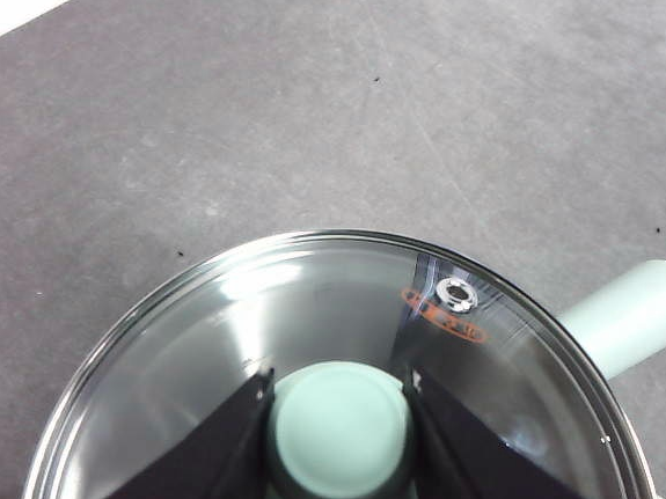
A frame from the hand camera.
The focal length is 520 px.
(1) I'm wondering how far pixel 183,368 is from the knob at 339,430. A rough figure will do. Tell me briefly.
Solution: The distance from the knob at 339,430 to pixel 183,368 is 7 cm.
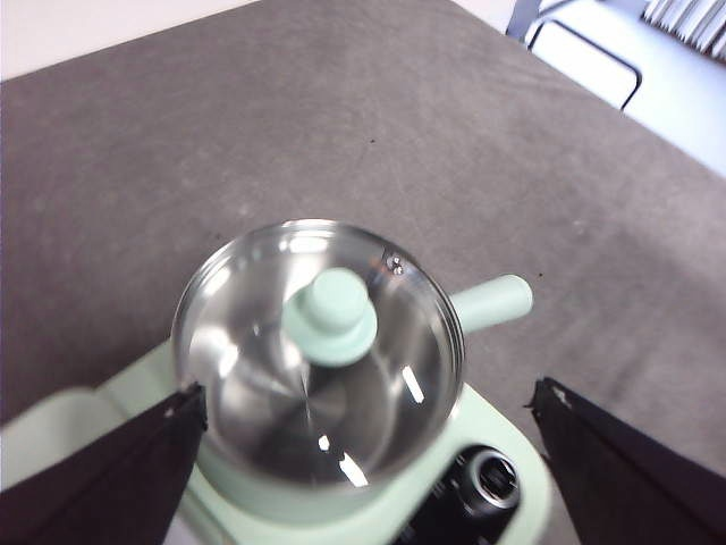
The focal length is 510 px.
(2) I'm wondering how far pixel 268,63 is from the lid at 320,346. A rough figure will do. Tell me briefly.
Solution: The distance from the lid at 320,346 to pixel 268,63 is 50 cm.
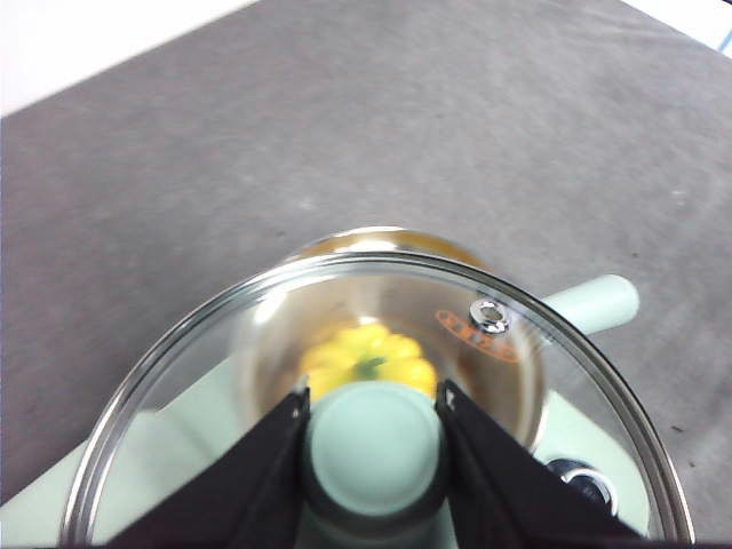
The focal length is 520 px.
(3) I'm wondering how far the yellow pumpkin at 368,360 is from pixel 181,277. A rough figure will do. Tell me briefly.
Solution: The distance from pixel 181,277 to the yellow pumpkin at 368,360 is 31 cm.
